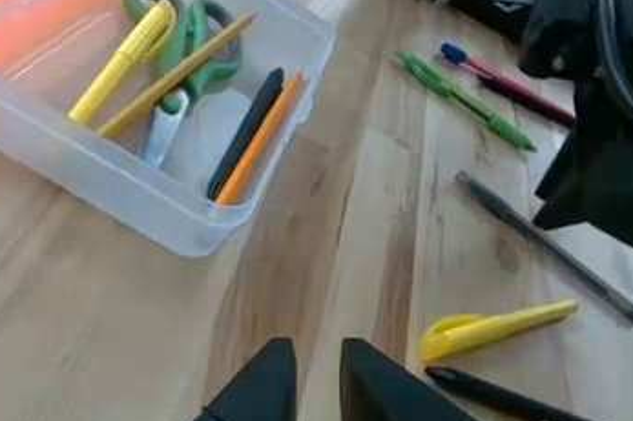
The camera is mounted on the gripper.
* **remaining stroke from the gripper tips to the yellow marker at (462, 332):** 0.160 m
* **closer to TCP (the black pen at (462, 383)/the green-handled scissors):** the black pen
* **lateral correction for the yellow marker at (462, 332):** right
